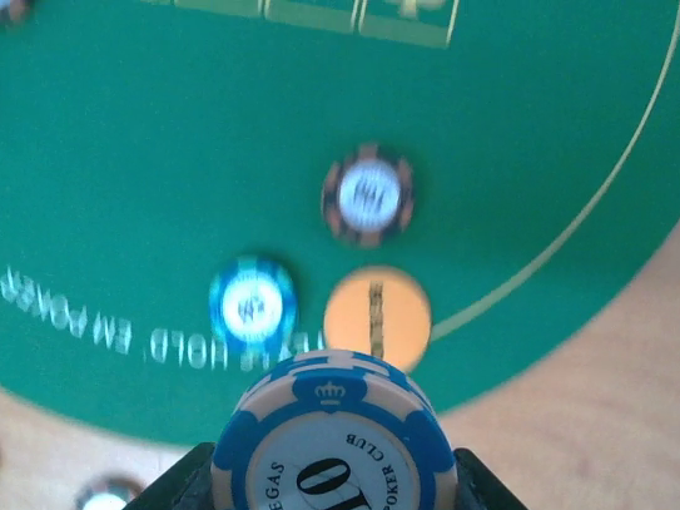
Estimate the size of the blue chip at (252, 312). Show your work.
Real span ≈ 4.2 cm
Edge pixels: (252, 257), (252, 352)
Apparent span = 352 − 257 = 95 px
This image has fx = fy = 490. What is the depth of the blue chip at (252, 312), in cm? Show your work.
Distance from the camera = focal length × real span ÷ apparent span = 490 × 4.2 ÷ 95 = 21.7 cm
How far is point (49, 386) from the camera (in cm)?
23.8
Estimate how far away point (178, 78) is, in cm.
23.3
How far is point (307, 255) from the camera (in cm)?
23.0
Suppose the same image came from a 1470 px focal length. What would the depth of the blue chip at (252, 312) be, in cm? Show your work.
Distance from the camera = focal length × real span ÷ apparent span = 1470 × 4.2 ÷ 95 = 65.0 cm
